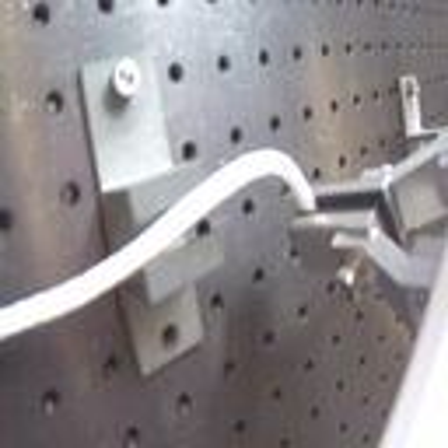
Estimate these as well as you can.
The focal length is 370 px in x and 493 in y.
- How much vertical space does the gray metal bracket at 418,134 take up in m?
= 0.019
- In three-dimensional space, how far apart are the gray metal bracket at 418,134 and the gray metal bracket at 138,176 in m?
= 0.217
